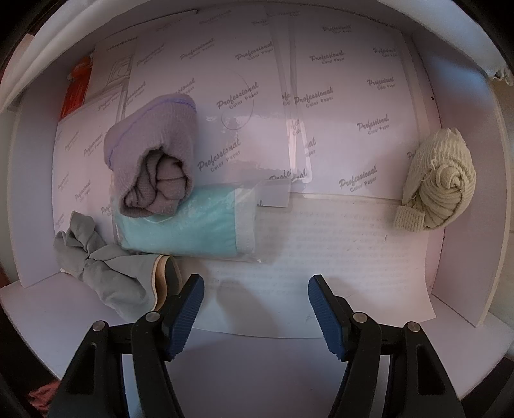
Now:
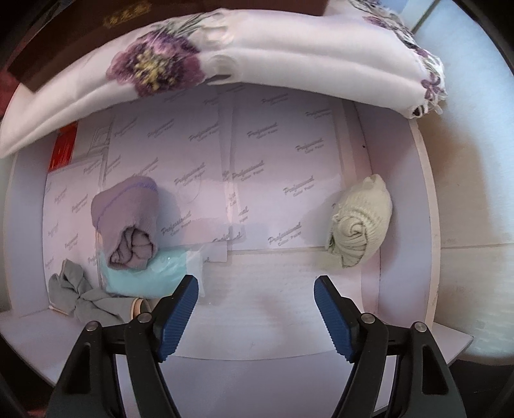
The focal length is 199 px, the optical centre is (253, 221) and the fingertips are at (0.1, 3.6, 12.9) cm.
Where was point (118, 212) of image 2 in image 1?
[139, 135]
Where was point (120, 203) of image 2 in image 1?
[142, 124]
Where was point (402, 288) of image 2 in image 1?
[467, 266]
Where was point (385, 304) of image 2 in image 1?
[444, 281]
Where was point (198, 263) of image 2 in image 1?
[251, 206]
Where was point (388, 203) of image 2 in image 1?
[472, 163]
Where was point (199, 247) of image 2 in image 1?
[253, 184]
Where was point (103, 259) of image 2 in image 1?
[116, 205]
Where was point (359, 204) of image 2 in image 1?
[455, 154]
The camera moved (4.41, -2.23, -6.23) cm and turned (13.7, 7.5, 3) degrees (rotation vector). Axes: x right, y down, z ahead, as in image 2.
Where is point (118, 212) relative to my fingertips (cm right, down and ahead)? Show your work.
Match in image 1: (139, 135)
Lens distortion: too large to triangulate
Depth ≈ 18.5 cm
Right of the camera ≈ -15.2 cm
Down from the camera ≈ -1.0 cm
From the fingertips = (right, down, depth) - fingertips = (-15.2, -1.0, 18.5) - (0.1, 3.6, 12.9) = (-15.3, -4.6, 5.6) cm
Between the fingers? no
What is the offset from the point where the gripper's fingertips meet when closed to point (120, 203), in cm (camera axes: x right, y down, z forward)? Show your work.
Match in image 1: (142, 124)
Lens distortion: too large to triangulate
Depth ≈ 19.2 cm
Right of the camera ≈ -15.5 cm
Down from the camera ≈ -2.1 cm
From the fingertips = (right, down, depth) - fingertips = (-15.5, -2.1, 19.2) - (0.1, 3.6, 12.9) = (-15.6, -5.7, 6.3) cm
Between the fingers? no
